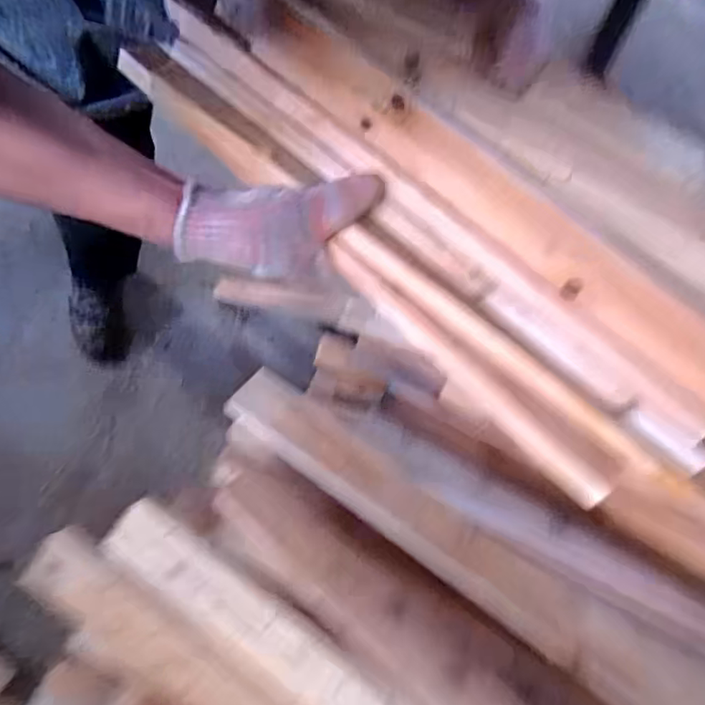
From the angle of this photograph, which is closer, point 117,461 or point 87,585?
point 87,585

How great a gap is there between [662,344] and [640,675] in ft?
0.829

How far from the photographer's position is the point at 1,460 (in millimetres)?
1069

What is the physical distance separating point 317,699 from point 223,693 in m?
0.063

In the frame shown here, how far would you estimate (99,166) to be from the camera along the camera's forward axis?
0.361 m

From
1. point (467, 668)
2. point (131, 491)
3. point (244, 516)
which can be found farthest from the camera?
point (131, 491)

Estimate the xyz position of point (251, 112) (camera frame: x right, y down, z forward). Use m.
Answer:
(-0.075, -0.178, 0.422)

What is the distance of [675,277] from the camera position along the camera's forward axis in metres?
0.360

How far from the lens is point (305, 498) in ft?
1.423

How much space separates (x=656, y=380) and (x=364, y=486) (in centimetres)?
22.2

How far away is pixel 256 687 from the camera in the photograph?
0.377 m

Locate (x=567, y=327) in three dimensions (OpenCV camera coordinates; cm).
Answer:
(14.3, -1.6, 37.5)

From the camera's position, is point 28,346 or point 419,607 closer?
point 419,607

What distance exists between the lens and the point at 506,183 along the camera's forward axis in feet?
1.270

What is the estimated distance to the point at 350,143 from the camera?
39.8 centimetres

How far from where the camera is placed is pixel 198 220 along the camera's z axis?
0.388m

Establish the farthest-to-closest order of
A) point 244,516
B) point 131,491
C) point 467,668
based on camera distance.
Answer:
point 131,491
point 244,516
point 467,668

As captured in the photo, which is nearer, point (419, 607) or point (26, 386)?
point (419, 607)

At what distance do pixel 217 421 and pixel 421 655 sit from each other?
79.5 cm

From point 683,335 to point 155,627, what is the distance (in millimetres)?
399

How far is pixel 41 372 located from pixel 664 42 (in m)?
1.600

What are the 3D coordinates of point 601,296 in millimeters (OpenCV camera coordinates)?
(161, -36, 365)

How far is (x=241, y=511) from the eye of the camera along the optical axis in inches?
16.47
